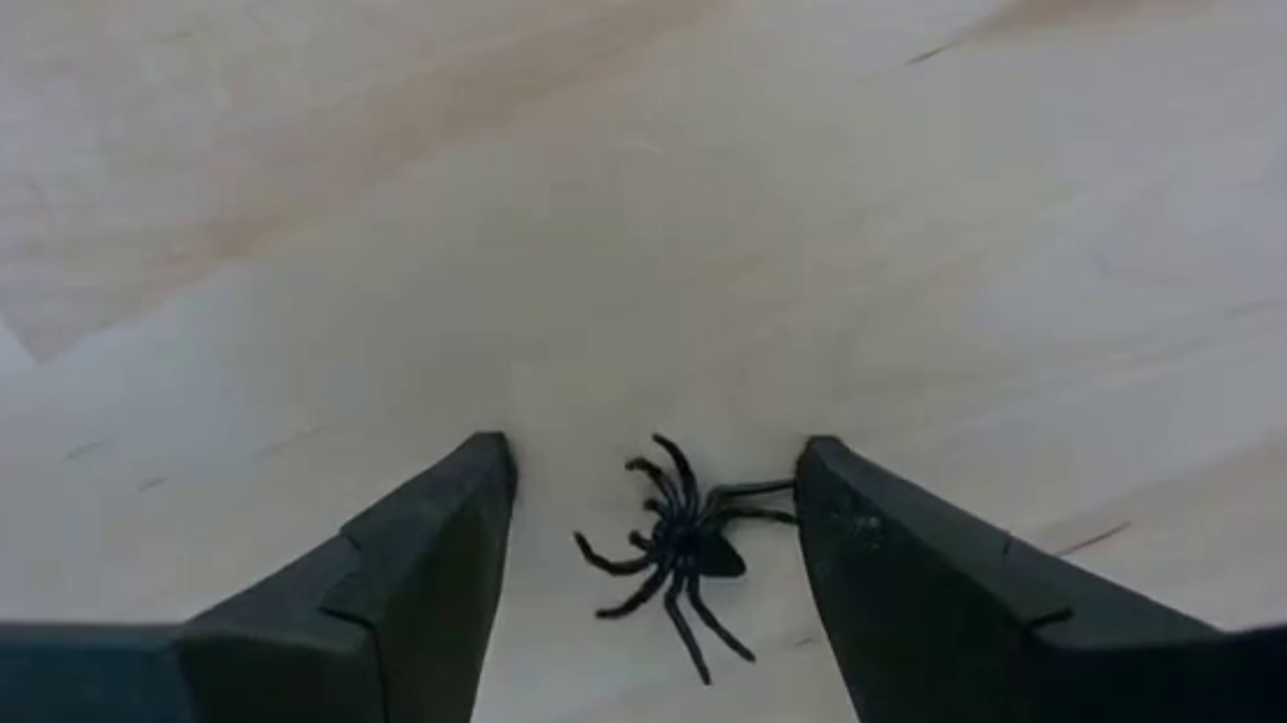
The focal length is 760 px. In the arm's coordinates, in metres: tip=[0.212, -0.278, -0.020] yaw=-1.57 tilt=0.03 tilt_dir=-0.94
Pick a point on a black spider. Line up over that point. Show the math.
Black spider: at (689, 551)
Where the gripper would land: (662, 477)
Error right in the image ≈ 0.003 m
Error up in the image ≈ -0.007 m
Image right, in the arm's axes = (cos(yaw), sin(yaw)) = (cos(-1.57), sin(-1.57)) = (0.001, -1.000)
Image up, in the arm's axes = (-sin(yaw), cos(yaw)) = (1.000, 0.001)
Move = error right × image right + error up × image up = 0.003 × (0.001, -1.000) + (-0.007) × (1.000, 0.001) = (-0.007, -0.003) m
New position = tip + move = (0.212, -0.278) + (-0.007, -0.003) = (0.205, -0.281) m
Length of the move = √((-0.007)² + (-0.003)²) = 0.008 m
Lined up before the move (within 0.02 m)? 0.008 < 0.02, so yes
